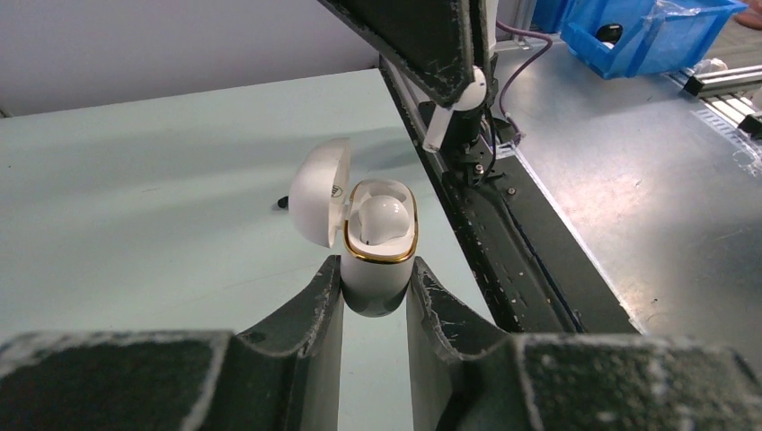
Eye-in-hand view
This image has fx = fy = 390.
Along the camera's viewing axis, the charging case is 0.109 metres out.
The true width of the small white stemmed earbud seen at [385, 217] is 0.014 metres.
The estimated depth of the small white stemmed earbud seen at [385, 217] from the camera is 0.112 metres.
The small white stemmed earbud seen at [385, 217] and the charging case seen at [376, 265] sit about 0.014 metres from each other.
